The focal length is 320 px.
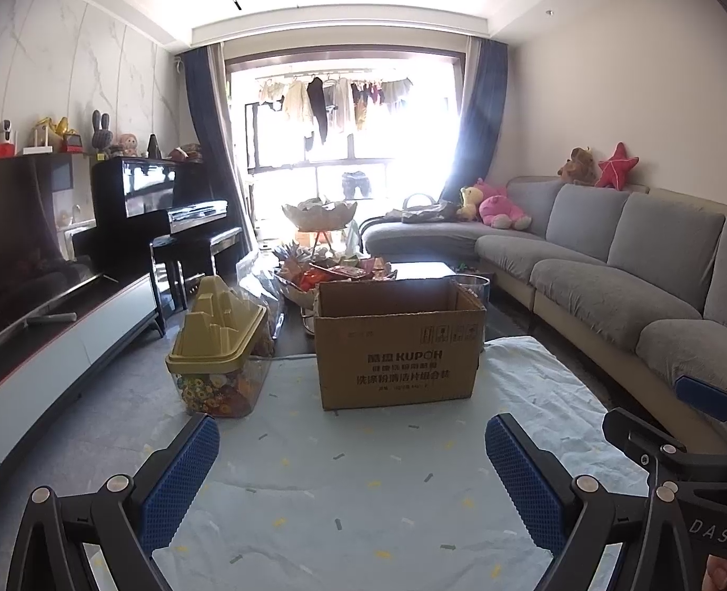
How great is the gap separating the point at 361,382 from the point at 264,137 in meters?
4.332

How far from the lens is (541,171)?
7.851 ft

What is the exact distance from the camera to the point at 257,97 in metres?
3.120

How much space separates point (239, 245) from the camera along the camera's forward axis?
2.609 metres

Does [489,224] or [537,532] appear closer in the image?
[537,532]

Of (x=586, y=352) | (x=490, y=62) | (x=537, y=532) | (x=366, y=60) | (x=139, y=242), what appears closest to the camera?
(x=537, y=532)

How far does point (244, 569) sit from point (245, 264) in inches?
23.36

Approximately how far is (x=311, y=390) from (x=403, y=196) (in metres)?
4.135

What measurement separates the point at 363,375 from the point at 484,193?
8.548 feet

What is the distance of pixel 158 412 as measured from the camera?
3.276ft

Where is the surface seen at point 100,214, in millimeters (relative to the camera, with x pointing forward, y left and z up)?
(1363, 1489, 507)

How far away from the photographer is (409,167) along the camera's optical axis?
415.2cm

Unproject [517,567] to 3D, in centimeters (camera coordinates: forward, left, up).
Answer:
(19.5, -14.9, -24.7)

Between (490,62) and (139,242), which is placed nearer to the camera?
(139,242)

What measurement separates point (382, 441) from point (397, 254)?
70.72 inches

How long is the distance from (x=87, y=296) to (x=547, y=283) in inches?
84.33

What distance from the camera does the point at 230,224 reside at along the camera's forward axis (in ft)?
8.411

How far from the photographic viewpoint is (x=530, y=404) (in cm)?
43.3

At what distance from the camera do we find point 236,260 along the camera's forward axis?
2.618 m

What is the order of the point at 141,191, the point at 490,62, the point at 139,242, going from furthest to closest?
the point at 490,62
the point at 141,191
the point at 139,242

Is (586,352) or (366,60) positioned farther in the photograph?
(366,60)

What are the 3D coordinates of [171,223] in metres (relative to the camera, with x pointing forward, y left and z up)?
(1.493, 1.023, 0.408)

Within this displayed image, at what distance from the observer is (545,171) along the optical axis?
2336 mm
